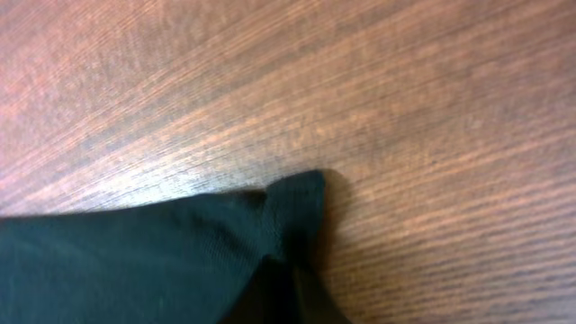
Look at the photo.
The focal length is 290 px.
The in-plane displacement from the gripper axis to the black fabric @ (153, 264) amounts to 0.058 meters left and 0.023 meters down.
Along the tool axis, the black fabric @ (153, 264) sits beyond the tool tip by 0.025 meters.
